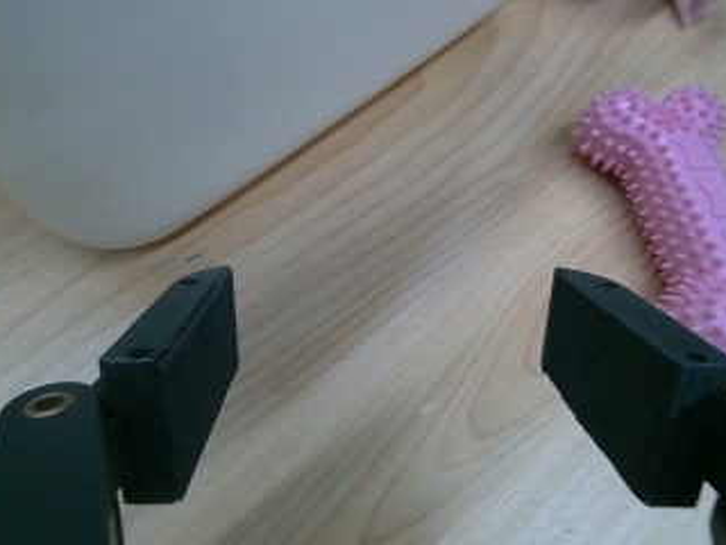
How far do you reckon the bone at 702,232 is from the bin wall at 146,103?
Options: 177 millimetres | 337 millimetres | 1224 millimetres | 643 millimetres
177 millimetres
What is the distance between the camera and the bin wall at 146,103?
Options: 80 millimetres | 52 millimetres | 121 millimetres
121 millimetres
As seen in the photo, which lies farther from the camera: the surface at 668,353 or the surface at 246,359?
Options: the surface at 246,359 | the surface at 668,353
the surface at 246,359
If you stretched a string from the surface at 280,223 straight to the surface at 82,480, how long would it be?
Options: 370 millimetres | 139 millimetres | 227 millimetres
139 millimetres
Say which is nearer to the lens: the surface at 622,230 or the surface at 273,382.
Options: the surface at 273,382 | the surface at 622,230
the surface at 273,382
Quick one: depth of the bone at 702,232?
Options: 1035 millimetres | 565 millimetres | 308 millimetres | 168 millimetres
168 millimetres
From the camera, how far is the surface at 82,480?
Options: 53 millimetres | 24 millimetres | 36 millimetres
53 millimetres
